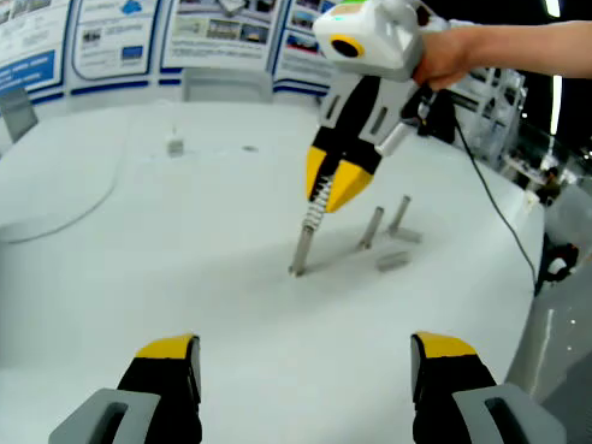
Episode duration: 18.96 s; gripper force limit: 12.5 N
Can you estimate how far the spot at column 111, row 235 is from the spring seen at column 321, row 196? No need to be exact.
0.24 m
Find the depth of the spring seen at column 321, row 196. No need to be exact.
0.22 m
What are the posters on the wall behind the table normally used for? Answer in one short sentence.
They are normally used to display information to people.
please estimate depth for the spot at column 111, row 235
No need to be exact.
0.24 m
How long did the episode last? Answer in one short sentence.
The episode lasted 18.96 s.
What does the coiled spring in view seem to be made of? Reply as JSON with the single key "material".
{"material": "metal"}
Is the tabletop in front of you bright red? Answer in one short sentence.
No, the tabletop is white.
